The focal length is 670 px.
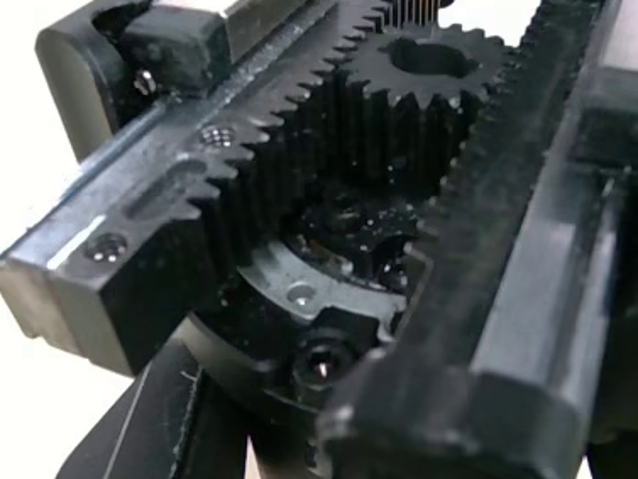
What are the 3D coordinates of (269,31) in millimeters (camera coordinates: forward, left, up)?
(69, 5, 21)

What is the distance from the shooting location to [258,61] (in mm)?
67

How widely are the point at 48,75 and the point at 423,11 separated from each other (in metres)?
0.043

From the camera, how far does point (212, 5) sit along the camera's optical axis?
0.064 m

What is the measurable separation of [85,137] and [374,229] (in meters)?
0.030

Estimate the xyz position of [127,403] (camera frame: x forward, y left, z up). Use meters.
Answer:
(0.068, 0.019, -0.017)

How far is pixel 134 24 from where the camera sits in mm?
63

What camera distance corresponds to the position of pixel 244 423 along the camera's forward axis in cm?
7.6

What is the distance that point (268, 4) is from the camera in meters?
0.068

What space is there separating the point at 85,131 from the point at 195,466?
0.114ft

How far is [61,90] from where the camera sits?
0.218ft

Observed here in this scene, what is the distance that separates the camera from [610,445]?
73 mm

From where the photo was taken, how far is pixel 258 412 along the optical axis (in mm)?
65

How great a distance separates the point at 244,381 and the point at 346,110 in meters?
0.028

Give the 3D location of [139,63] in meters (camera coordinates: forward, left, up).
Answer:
(0.064, 0.017, 0.016)

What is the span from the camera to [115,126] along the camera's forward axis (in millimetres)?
66

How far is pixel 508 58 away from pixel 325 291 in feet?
0.100

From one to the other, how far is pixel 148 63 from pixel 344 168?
0.071 ft
